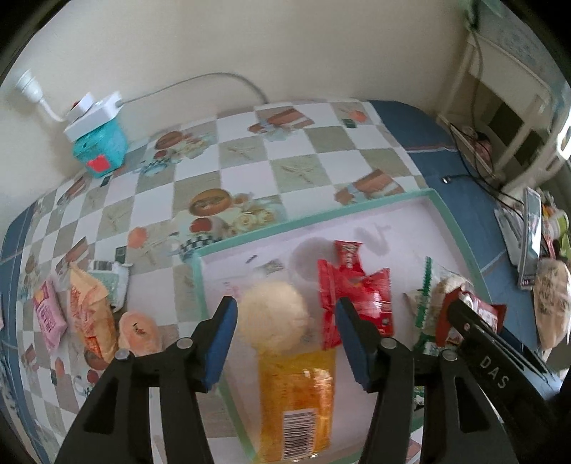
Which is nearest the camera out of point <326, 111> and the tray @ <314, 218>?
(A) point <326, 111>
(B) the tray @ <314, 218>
(B) the tray @ <314, 218>
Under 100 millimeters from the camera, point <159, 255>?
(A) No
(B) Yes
(A) No
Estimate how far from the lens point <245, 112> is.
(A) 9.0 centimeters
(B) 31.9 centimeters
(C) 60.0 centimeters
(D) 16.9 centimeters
(B) 31.9 centimeters
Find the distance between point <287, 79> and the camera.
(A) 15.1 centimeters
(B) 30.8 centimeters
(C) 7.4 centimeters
(B) 30.8 centimeters
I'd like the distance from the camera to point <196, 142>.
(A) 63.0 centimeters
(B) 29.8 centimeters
(B) 29.8 centimeters
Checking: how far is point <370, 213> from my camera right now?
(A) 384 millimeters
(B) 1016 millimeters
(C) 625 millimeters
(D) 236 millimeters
(D) 236 millimeters
